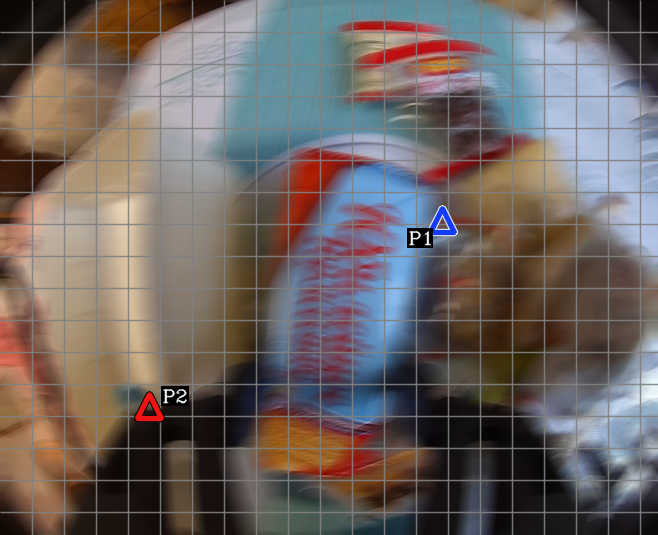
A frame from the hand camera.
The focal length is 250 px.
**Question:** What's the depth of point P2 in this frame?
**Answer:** 61 millimeters.

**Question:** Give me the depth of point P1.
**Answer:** 107 millimeters.

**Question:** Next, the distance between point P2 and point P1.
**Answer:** About 140 millimeters apart.

